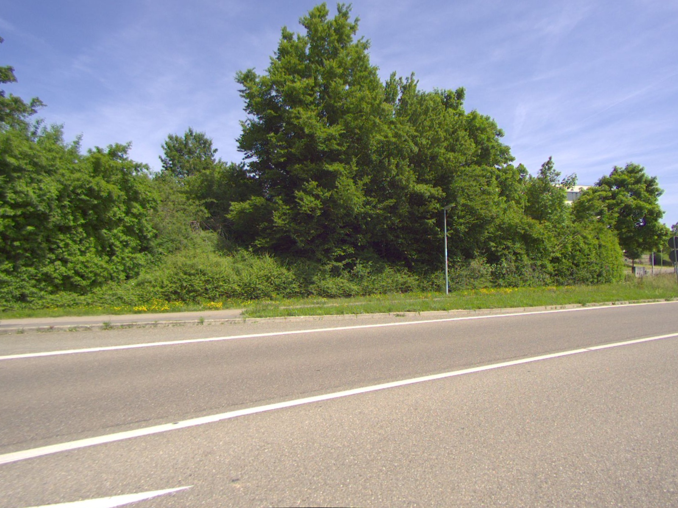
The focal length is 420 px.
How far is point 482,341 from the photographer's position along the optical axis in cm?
752

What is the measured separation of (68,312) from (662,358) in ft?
42.9

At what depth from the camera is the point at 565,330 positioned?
8.98 m

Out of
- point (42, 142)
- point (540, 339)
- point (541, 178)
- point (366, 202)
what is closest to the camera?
point (540, 339)

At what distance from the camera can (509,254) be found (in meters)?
25.1

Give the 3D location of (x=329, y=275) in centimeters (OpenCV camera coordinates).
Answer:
(-45, 90, 1808)

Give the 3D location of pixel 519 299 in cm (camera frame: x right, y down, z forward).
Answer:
(603, 149, 1431)

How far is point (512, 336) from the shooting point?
8232 millimetres

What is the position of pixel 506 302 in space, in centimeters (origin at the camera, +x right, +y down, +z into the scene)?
(546, 151, 1393)

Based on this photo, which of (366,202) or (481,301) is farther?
(366,202)

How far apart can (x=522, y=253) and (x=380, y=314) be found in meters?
17.8

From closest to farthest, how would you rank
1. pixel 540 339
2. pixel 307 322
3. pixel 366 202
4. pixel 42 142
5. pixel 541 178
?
pixel 540 339 < pixel 307 322 < pixel 42 142 < pixel 366 202 < pixel 541 178

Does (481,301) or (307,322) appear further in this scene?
(481,301)

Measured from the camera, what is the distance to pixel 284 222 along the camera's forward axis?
1661cm

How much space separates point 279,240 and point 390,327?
1008 centimetres

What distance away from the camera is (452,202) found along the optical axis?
2092 centimetres

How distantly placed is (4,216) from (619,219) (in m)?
38.9

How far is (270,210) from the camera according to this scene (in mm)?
18610

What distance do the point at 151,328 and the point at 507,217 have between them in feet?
69.7

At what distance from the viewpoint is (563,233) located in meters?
28.3

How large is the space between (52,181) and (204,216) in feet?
22.9

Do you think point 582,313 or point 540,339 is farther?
point 582,313

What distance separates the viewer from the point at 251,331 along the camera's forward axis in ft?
26.9
